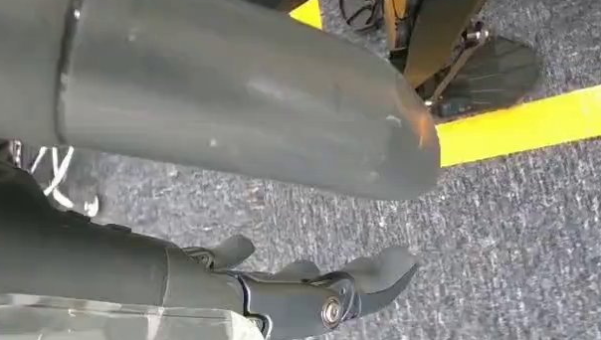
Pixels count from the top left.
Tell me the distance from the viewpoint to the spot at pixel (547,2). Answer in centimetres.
It's 49.5 cm away.
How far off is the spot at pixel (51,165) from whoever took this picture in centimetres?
Maybe 93.3 cm.
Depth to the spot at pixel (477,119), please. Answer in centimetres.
53.2 cm, roughly.
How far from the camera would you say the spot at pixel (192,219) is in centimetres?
Somewhere near 76.6 cm.
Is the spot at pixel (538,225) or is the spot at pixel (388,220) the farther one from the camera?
The spot at pixel (388,220) is the farther one.
